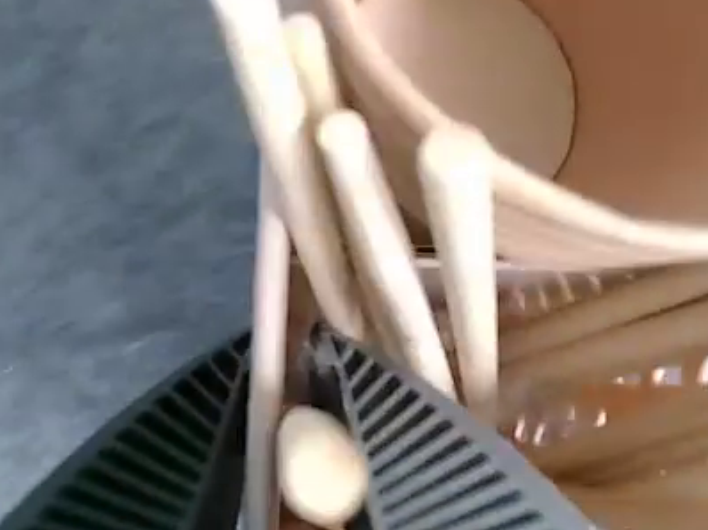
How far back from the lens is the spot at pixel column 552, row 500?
87 millimeters.
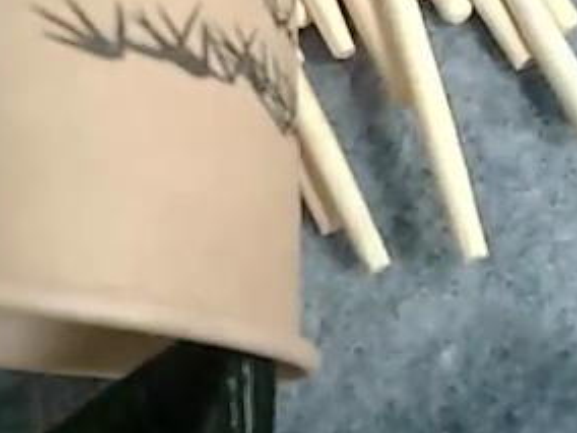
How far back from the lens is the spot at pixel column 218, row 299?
92 millimeters.
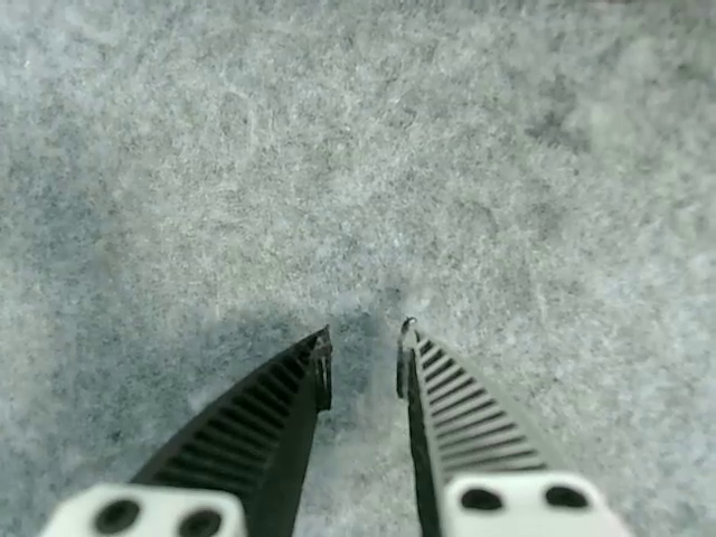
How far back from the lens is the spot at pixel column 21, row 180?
156 millimeters.
